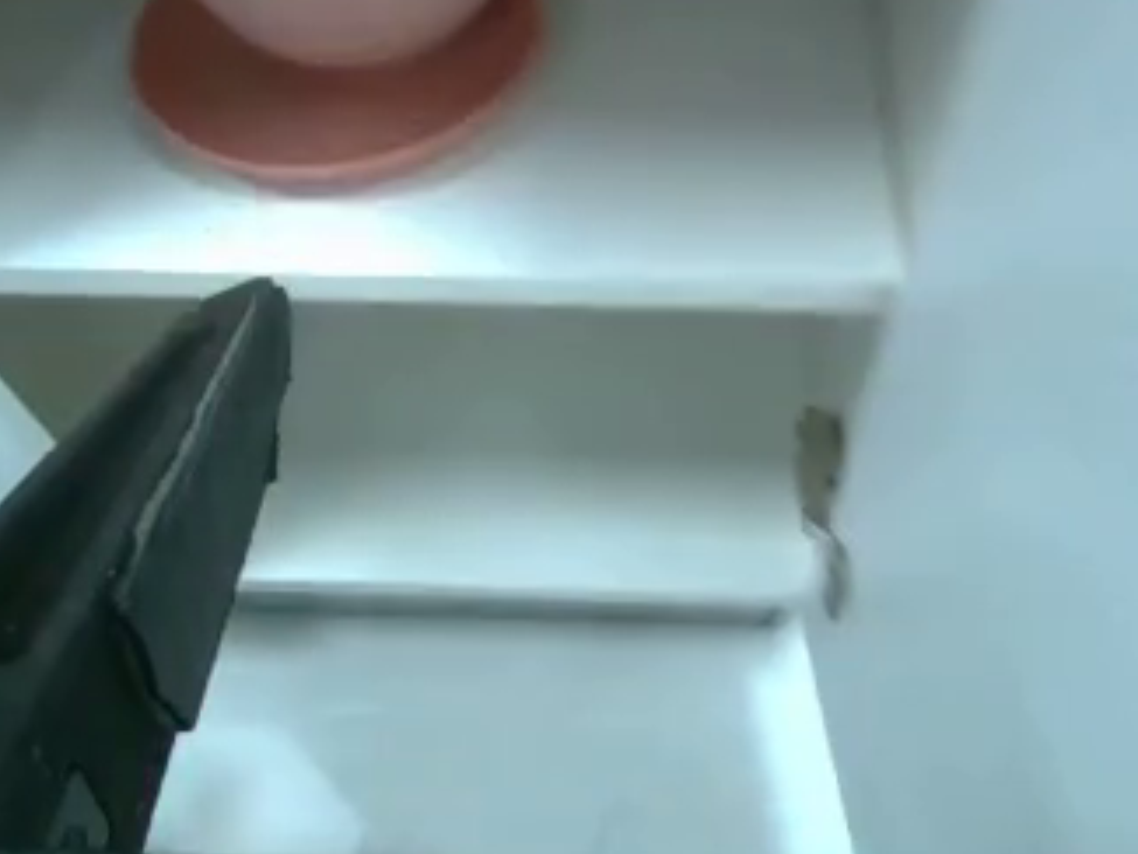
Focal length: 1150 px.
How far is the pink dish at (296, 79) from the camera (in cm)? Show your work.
Physical size ≈ 15.7 cm
Edge pixels: (138, 89), (530, 65)
Apparent size = √((530 - 138)² + (89 - 65)²) = 393 px
Distance from the camera = focal length · physical size / apparent size = 1150 · 15.7 / 393 = 45.9 cm
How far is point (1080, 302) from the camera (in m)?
0.291
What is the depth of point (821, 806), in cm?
71.7
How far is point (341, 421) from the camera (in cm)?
70.8
